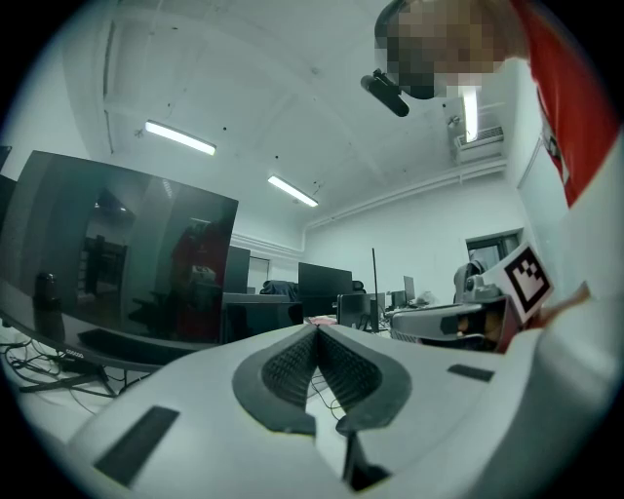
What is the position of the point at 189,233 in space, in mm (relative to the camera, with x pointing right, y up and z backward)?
(-227, 29, -224)

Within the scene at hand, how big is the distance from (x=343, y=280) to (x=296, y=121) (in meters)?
2.477

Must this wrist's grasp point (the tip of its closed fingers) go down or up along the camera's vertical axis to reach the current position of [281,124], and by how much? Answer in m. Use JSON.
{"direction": "up", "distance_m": 2.103}

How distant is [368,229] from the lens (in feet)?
10.165

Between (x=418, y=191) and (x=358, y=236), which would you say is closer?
(x=418, y=191)

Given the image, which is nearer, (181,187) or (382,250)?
(181,187)

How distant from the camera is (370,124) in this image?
6.015 feet

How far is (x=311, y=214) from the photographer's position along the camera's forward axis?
4260 millimetres

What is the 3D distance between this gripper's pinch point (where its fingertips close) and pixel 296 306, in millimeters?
524

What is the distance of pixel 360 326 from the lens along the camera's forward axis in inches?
36.58

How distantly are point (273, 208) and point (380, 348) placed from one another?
13.793ft

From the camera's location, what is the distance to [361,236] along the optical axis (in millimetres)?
3159

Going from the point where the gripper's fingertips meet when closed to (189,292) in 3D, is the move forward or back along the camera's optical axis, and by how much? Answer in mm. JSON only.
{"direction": "forward", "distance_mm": 100}

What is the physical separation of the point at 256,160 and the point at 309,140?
1153mm

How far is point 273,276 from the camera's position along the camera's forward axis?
3.785 metres

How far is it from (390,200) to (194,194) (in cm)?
329.0

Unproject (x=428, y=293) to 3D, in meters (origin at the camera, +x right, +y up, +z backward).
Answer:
(1.886, -0.730, -1.985)

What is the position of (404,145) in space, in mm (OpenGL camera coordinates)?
(1646, 1877, -2077)

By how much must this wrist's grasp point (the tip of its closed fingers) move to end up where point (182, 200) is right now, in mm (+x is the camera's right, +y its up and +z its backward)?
(-258, 148, -110)

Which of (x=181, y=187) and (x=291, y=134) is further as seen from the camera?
(x=291, y=134)

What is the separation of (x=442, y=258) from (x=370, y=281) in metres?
1.388

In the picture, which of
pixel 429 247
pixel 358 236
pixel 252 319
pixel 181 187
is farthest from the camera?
pixel 358 236

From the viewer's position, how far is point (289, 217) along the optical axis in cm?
424.2

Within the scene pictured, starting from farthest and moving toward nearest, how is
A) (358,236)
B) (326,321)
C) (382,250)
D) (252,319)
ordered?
(358,236)
(382,250)
(326,321)
(252,319)

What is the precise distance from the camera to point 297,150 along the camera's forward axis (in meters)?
2.461

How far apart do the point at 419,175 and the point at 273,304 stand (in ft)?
11.903

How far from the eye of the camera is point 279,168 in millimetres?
2863
